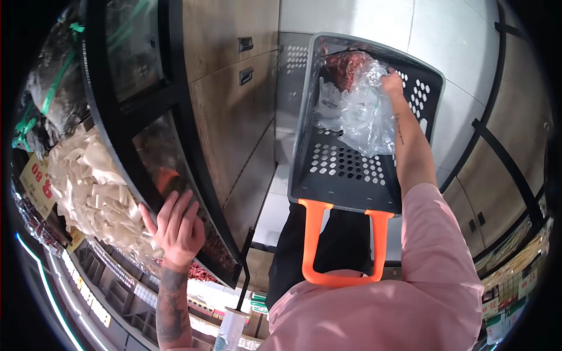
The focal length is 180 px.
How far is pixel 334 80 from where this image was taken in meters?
0.70

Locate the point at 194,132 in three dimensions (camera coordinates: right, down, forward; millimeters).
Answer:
(-168, -74, 293)

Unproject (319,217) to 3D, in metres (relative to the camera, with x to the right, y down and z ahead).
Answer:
(0.095, 0.126, 0.486)

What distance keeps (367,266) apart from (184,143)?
1.867 feet

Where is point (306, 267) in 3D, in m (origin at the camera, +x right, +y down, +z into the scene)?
(0.054, 0.241, 0.407)

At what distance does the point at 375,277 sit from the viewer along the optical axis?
1.232 feet

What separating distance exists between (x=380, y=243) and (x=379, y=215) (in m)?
0.09

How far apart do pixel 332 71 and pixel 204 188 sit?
69.1 cm

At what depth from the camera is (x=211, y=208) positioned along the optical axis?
43.1 cm

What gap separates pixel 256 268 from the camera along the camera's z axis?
2157mm

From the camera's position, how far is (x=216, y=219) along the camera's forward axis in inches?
18.47

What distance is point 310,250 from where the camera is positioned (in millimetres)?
429

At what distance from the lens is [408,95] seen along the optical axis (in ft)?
1.55

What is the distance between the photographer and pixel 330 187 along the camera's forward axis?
544 millimetres

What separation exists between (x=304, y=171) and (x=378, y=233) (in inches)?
12.04

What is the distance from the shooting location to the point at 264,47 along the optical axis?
0.51 m
